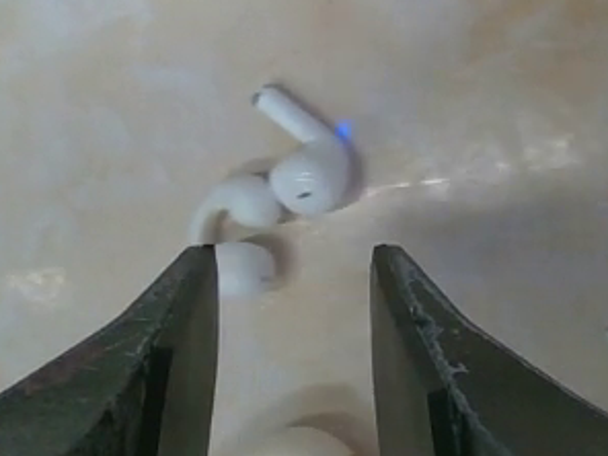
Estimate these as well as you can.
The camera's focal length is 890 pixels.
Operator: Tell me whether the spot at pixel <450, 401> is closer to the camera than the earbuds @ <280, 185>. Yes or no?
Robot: yes
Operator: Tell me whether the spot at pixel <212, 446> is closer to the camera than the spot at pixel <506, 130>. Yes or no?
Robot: no
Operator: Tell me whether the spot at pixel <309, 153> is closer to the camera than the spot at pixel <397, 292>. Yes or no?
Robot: no
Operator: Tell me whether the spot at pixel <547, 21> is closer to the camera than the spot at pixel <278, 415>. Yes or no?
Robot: yes
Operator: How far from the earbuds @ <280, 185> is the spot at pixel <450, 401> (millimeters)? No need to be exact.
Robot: 121
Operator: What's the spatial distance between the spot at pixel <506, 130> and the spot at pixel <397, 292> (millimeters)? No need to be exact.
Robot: 80
